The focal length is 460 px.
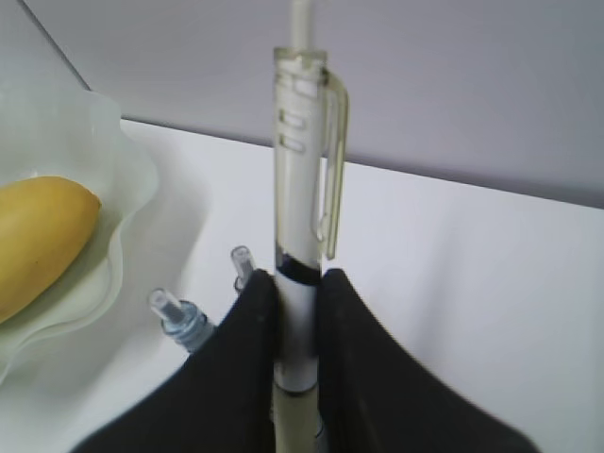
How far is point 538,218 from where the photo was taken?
0.265 metres

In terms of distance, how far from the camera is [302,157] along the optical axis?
0.098m

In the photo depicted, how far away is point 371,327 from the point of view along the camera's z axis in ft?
0.291

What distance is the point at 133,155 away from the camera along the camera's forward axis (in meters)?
0.280

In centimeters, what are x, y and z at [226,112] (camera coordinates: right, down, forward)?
(-5.2, -6.6, 31.5)

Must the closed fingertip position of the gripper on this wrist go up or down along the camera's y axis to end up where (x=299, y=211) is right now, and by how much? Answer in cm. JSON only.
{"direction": "up", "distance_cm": 2.5}

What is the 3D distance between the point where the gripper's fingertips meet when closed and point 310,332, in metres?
0.010

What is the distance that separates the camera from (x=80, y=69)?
1.070ft

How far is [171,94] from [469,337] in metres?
0.240

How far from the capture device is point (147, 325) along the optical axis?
263 millimetres

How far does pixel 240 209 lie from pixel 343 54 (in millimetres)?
116

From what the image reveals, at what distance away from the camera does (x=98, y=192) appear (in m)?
0.315

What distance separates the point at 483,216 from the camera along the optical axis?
0.271 meters

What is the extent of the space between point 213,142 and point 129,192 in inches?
2.84

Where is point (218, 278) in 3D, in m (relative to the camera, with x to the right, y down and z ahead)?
(-0.050, 0.041, 0.272)

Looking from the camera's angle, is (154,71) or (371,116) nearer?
(371,116)

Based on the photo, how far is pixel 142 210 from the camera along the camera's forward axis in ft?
1.008

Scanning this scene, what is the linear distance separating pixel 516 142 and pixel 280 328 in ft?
0.654

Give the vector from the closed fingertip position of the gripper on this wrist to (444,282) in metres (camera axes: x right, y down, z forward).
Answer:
(0.078, 0.014, 0.132)

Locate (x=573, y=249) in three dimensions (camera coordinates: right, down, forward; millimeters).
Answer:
(145, 22, 252)

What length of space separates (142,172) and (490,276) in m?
0.207

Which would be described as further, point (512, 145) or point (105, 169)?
point (105, 169)

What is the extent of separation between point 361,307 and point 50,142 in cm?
30.8

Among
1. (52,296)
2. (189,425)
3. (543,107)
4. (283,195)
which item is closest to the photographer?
(189,425)

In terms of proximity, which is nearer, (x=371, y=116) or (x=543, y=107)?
(x=543, y=107)

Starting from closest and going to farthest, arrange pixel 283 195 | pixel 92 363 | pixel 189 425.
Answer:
pixel 189 425 → pixel 283 195 → pixel 92 363

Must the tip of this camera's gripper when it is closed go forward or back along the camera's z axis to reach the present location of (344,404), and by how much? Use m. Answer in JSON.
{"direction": "back", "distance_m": 0.046}
